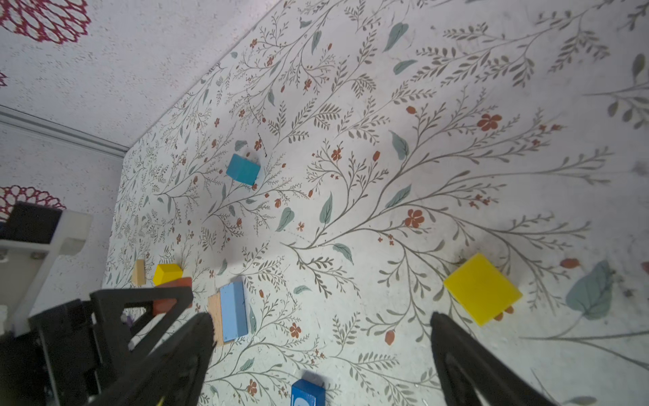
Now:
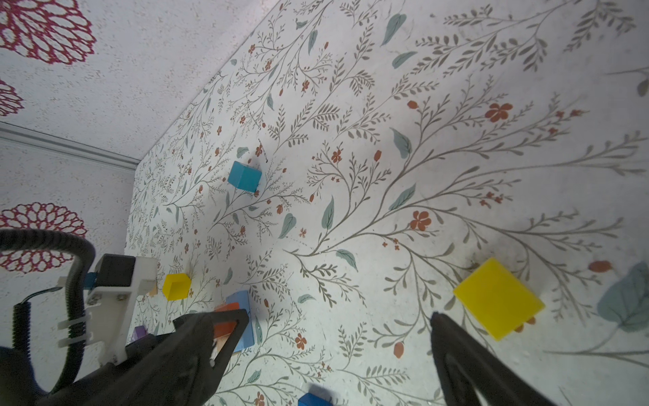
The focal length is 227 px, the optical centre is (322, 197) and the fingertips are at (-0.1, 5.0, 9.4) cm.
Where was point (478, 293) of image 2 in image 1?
[464, 285]
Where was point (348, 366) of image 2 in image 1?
[341, 353]
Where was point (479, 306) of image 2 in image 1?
[465, 297]
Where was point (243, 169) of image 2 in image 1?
[243, 162]
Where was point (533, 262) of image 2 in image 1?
[514, 258]
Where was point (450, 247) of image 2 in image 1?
[440, 244]
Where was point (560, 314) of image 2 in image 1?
[534, 304]
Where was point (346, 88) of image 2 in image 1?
[348, 90]
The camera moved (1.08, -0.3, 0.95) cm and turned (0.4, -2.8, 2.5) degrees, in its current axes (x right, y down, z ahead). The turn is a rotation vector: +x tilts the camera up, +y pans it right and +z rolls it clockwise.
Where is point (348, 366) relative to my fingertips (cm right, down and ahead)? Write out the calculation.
Same point in image 1: (341, 353)
Lens distortion: small
Without the rotation = (341, 353) rotated by (-0.4, 2.8, -2.5) degrees = (359, 355)
Shift in x = 359 - 348 = 11 px
Pixels from centre = 359 - 322 = 37 px
Depth = (focal length * move right - pixels from centre * move ahead) / shift = (227 * 1.08 - 37 * 0.95) / 11 = (245.16 - 35.15) / 11 = 210.01 / 11 = 19.1 cm
Right of the camera ~ 2.2 cm
Down from the camera ~ 13.3 cm
From the fingertips = (right, down, depth) - fingertips = (2.2, 13.3, 19.1) - (-0.1, 5.0, 9.4) = (2.3, 8.3, 9.7) cm
Between the fingers? no
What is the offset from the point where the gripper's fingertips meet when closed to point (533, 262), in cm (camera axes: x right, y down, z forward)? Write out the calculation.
Same point in image 1: (514, 258)
Lens distortion: small
Without the rotation = (514, 258) rotated by (-0.4, 2.8, -2.5) degrees = (537, 253)
Shift in y = 253 - 262 = -9 px, too small to triangulate
Estimated depth ~ 13.8 cm
Right of the camera ~ 12.9 cm
Down from the camera ~ 3.7 cm
From the fingertips = (right, down, depth) - fingertips = (12.9, 3.7, 13.8) - (-0.1, 5.0, 9.4) = (13.0, -1.3, 4.4) cm
Between the fingers? no
